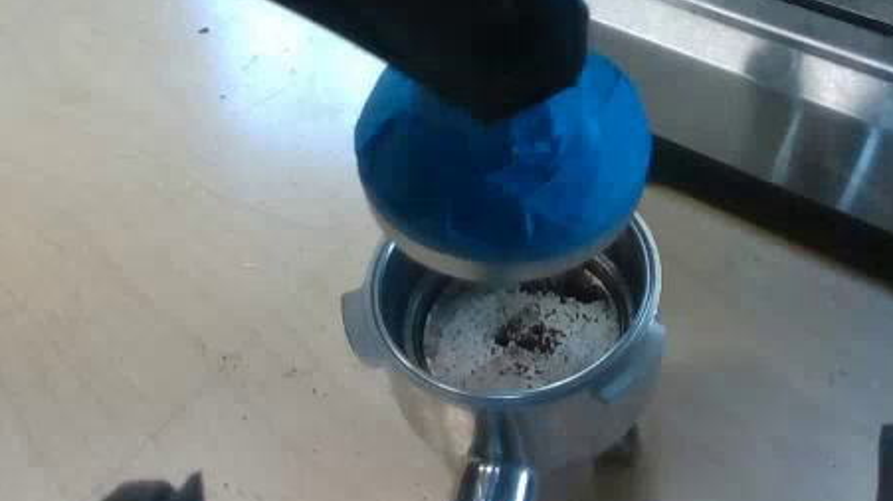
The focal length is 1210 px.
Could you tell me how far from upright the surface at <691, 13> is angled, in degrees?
78
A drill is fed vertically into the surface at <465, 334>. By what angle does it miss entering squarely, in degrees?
11
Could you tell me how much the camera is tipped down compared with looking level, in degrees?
45
